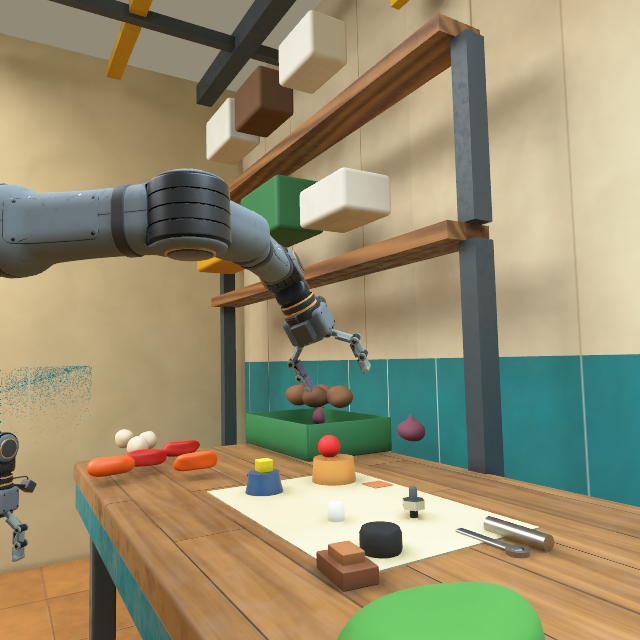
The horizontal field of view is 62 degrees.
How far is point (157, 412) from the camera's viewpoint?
3332 millimetres

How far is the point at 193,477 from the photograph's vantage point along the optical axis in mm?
1420

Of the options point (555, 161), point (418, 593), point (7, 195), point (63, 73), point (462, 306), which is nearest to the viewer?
point (418, 593)

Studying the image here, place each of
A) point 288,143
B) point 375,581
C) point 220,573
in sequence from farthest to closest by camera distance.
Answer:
point 288,143, point 220,573, point 375,581

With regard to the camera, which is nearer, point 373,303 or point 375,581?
point 375,581

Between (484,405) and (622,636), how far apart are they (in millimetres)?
835

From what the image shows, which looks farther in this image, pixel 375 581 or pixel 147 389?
pixel 147 389

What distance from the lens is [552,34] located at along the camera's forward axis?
1.622 metres

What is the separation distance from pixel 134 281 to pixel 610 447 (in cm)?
275.9

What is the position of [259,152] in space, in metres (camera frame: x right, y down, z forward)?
(-0.396, -1.097, 3.505)

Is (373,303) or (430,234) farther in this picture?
(373,303)

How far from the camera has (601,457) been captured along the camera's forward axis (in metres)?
1.465

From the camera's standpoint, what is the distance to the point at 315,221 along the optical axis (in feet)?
6.098

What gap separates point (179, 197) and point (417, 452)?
176.1cm

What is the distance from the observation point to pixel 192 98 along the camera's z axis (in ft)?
11.823

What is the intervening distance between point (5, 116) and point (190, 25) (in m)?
1.199

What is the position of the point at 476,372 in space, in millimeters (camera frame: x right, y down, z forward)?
(413, 138, 1411)

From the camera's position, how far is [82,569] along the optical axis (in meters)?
2.899

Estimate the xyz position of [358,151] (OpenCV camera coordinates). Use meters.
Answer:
(0.181, -0.791, 2.512)

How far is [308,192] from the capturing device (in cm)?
188.9

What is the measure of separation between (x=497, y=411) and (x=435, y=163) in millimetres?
1059

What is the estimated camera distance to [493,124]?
5.950ft

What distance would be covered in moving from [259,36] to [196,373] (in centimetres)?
200.8
